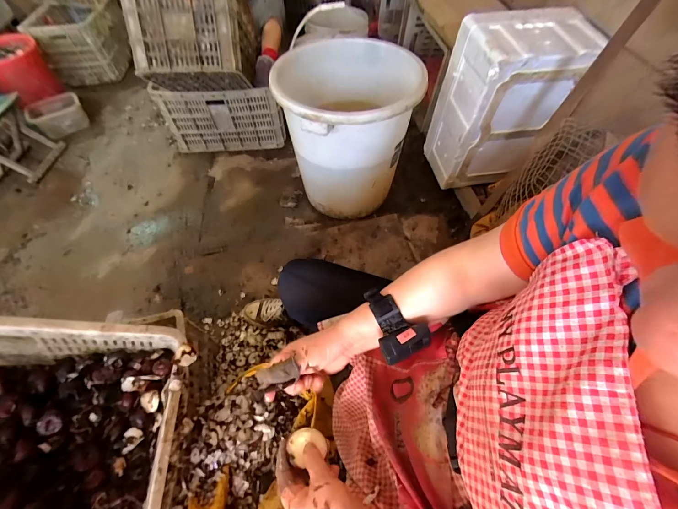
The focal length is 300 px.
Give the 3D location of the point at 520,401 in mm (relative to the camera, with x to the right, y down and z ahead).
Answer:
(142, 115, 233)

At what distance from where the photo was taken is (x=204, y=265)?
109.5 cm

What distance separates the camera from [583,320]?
21.3 centimetres

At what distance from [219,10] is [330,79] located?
1.328 ft

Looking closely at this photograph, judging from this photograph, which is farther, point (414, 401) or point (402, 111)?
point (402, 111)

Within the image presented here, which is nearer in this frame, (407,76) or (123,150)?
(407,76)

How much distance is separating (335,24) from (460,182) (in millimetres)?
939

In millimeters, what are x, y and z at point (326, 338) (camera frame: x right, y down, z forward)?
(-18, 117, 415)

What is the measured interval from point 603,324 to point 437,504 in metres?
0.31

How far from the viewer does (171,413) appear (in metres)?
0.48

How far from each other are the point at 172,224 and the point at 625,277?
138.2cm

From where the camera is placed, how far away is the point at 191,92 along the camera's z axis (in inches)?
47.00

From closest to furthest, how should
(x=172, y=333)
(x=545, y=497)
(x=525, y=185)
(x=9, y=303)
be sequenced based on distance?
(x=545, y=497), (x=172, y=333), (x=525, y=185), (x=9, y=303)

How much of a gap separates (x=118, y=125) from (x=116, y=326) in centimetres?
158.5

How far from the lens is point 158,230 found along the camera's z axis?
1224mm

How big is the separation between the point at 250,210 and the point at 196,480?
0.88m

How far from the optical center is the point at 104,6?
175.0cm

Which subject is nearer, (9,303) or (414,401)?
(414,401)

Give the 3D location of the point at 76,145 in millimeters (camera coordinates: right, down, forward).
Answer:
(-1360, -563, 1541)

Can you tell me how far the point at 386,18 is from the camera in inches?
83.82

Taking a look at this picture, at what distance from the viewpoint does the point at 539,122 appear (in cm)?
97.2

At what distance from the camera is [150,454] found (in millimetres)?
496

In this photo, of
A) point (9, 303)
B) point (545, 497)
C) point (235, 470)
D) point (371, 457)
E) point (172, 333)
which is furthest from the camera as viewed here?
point (9, 303)
